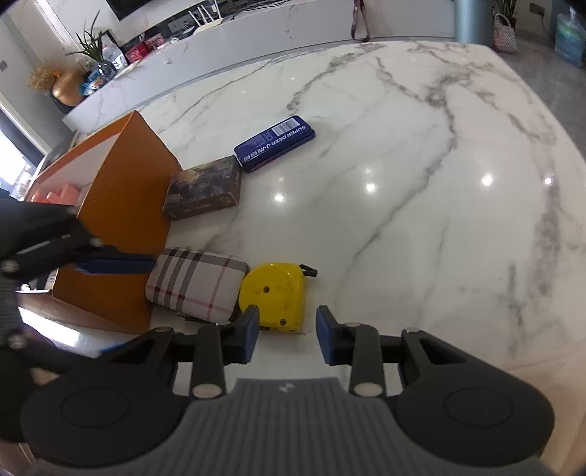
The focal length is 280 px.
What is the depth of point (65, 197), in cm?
31.0
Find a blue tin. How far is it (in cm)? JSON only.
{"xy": [275, 143], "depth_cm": 29.0}
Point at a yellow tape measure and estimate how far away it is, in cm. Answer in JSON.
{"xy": [273, 295], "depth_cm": 20.0}
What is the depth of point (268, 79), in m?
0.403
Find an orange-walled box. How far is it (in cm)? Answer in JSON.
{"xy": [121, 205], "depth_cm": 22.3}
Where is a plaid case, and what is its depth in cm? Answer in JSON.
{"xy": [196, 284], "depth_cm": 22.2}
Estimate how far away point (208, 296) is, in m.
0.214
